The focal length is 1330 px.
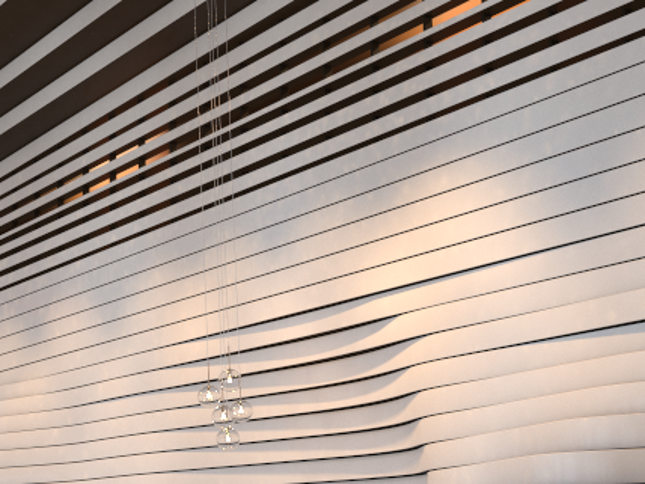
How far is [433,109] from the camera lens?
8.92 meters

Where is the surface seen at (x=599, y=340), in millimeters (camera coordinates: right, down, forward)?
(1569, 548, 7454)

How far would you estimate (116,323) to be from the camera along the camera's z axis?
1247cm

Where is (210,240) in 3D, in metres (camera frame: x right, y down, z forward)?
(-0.91, 0.00, 11.18)

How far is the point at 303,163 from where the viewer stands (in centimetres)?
1014

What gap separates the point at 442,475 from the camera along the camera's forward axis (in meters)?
8.28

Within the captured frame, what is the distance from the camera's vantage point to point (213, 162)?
37.4ft

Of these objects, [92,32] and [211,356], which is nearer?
[211,356]

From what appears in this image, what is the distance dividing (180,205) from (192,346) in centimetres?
122

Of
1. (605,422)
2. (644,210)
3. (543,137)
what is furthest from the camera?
(543,137)

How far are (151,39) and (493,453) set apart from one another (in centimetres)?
556

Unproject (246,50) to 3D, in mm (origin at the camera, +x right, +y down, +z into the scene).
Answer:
(-595, -1516, 11108)

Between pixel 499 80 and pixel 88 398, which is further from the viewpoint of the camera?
pixel 88 398

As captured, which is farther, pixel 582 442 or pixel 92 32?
pixel 92 32

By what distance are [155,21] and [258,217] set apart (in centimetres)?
206

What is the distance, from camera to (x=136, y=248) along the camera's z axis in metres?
12.2

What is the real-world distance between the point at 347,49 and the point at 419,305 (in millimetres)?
2110

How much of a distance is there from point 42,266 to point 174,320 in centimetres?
281

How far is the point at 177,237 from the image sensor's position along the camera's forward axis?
1165 centimetres

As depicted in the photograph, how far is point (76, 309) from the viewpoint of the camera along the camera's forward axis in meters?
13.2

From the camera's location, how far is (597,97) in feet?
25.2

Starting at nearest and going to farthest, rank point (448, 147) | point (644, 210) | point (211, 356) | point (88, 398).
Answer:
point (644, 210), point (448, 147), point (211, 356), point (88, 398)

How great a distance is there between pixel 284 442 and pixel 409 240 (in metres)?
2.50
